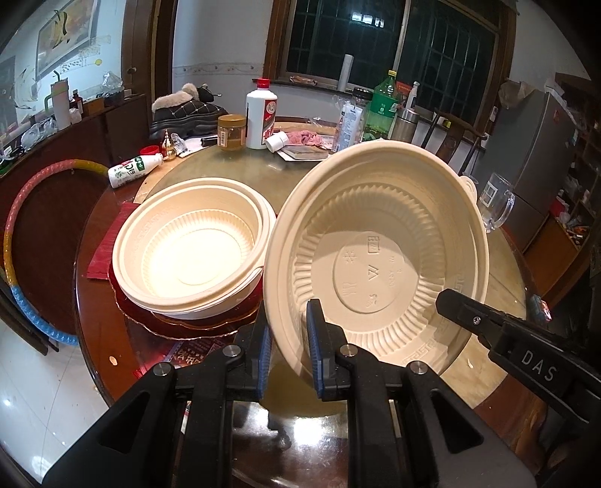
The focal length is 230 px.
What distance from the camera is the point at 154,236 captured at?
21.4 centimetres

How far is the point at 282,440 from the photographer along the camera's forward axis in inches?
6.62

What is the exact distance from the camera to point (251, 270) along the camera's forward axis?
16.0 cm

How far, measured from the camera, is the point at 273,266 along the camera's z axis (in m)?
0.097

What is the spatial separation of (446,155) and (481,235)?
61.45 inches

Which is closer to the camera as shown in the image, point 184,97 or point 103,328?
point 103,328

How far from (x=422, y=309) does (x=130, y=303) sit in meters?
0.241

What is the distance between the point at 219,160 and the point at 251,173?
0.103m

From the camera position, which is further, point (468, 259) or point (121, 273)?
point (121, 273)

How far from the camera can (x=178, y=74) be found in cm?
138.0

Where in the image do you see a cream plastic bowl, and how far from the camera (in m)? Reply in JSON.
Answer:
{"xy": [379, 255], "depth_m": 0.149}

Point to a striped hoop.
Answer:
(23, 233)

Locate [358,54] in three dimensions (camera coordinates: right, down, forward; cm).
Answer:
(52.3, -145.1, 125.2)

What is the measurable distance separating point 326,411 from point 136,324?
0.777 ft

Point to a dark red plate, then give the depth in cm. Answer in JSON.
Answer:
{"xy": [195, 324], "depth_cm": 17.8}

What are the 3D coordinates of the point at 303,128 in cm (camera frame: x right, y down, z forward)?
(5.6, -47.1, 84.3)

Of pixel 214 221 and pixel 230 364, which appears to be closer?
pixel 230 364

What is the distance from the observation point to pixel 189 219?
23.7 cm

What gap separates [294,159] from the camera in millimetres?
529

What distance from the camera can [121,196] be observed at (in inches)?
15.97
